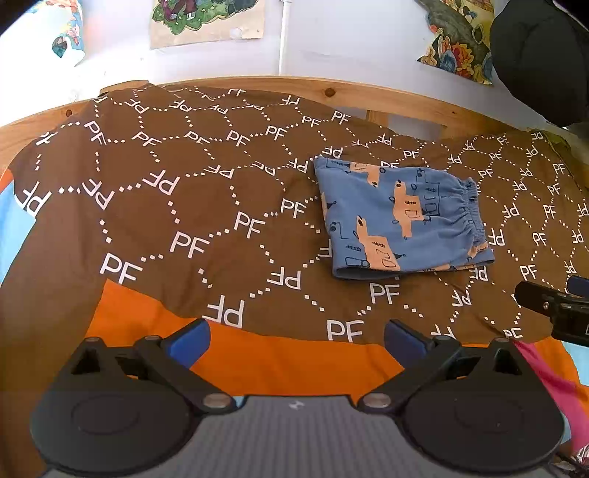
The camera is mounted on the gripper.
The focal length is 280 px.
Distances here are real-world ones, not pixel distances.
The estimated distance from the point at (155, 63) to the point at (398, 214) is 589 millimeters.
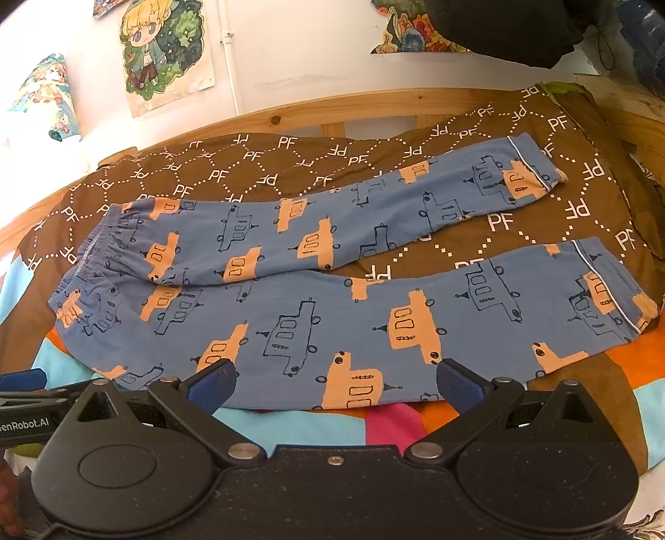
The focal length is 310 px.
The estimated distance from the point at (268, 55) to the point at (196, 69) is 174 millimeters.
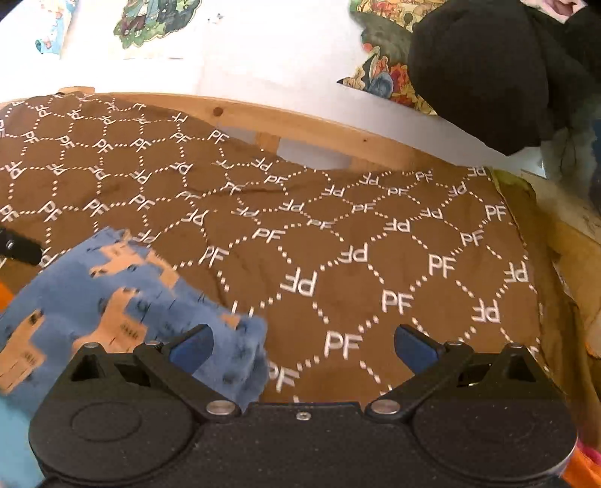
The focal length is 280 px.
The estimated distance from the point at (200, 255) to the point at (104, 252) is 107 millimeters.
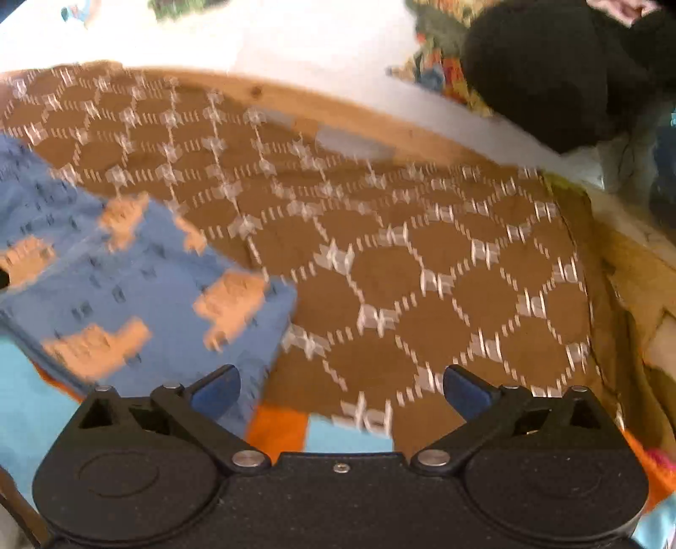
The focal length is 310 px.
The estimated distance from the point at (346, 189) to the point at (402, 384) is 297 millimeters.
